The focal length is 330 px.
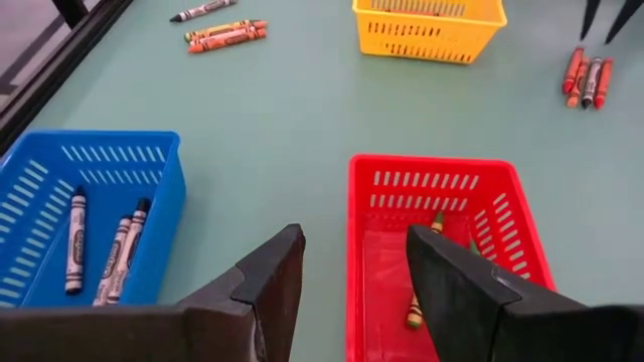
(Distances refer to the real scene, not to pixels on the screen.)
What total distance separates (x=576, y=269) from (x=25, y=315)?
12.31 inches

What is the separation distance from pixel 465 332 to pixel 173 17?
1.562ft

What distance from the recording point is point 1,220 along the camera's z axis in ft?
0.70

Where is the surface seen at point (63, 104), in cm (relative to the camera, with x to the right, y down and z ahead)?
(-27.1, -8.3, 33.4)

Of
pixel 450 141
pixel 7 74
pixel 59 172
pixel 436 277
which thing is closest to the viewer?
pixel 436 277

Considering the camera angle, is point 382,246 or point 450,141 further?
point 450,141

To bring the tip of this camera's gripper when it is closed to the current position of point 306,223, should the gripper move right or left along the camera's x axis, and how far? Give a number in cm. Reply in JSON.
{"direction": "left", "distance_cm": 2.5}

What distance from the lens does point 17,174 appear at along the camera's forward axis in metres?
0.23

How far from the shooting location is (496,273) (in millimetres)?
71

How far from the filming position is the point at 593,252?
25.4 centimetres

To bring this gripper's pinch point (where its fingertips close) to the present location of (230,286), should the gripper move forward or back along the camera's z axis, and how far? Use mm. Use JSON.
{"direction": "back", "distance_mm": 44}

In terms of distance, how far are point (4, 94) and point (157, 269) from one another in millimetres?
1887

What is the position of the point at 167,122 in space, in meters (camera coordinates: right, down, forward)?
(-0.157, -0.062, 0.324)

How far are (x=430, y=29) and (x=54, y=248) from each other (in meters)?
0.39

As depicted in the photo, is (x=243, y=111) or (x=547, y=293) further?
(x=243, y=111)

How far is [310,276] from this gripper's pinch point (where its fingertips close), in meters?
0.14

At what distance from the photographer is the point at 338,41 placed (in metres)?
0.40

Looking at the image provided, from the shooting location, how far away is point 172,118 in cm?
32.6

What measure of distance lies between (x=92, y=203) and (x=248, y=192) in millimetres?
128

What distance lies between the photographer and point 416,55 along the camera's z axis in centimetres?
37.3

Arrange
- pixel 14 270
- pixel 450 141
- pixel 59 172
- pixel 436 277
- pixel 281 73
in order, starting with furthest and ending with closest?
pixel 281 73 → pixel 450 141 → pixel 59 172 → pixel 14 270 → pixel 436 277

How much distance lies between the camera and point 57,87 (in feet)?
1.13

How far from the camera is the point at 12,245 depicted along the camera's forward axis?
0.718 ft

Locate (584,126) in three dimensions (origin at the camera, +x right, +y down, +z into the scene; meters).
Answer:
(0.264, -0.059, 0.328)

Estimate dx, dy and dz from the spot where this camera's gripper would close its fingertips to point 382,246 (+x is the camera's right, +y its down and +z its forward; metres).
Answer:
(0.035, 0.030, 0.145)

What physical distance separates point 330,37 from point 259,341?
40.2 centimetres

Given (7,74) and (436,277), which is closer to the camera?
(436,277)
